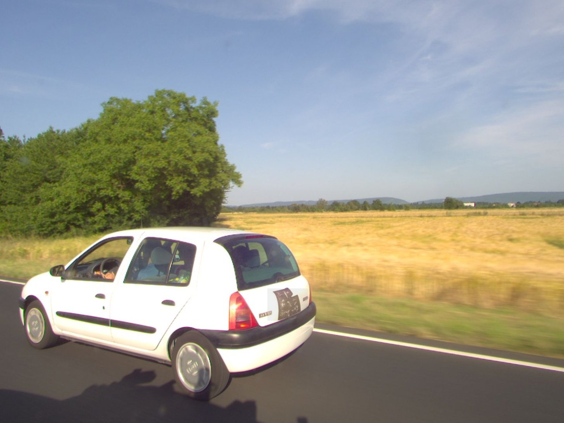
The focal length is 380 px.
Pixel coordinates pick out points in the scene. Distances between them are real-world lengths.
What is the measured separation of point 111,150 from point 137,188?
616 cm

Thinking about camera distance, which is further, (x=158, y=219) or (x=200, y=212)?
(x=200, y=212)

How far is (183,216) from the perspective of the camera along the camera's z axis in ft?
108

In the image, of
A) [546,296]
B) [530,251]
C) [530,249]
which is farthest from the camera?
[530,249]

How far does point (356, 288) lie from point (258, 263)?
660 cm

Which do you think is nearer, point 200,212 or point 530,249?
point 530,249

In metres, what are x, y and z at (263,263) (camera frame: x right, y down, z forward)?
(-0.15, 0.39, 3.00)

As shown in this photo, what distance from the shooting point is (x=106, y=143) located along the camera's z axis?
25848mm

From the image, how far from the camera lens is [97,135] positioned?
95.7 ft

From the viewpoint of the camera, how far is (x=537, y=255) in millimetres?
15701

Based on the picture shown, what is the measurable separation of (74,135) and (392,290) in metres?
33.6

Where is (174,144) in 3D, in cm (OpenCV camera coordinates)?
(-745, -443, 2601)

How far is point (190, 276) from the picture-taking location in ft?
11.6

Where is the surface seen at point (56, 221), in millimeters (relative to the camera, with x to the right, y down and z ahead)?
(-18318, 782, 30073)

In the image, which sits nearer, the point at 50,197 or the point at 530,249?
the point at 530,249

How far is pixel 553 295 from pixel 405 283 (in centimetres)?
271

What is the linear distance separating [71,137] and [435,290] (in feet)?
112

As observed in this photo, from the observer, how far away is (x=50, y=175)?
31146 millimetres

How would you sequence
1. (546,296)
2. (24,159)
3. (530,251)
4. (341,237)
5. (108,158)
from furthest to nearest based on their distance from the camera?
(24,159) > (108,158) > (341,237) > (530,251) > (546,296)

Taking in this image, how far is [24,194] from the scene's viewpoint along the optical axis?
31.0 metres

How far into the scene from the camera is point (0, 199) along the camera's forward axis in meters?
33.5

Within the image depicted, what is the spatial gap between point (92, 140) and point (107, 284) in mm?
29616

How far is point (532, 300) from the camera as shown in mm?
7341
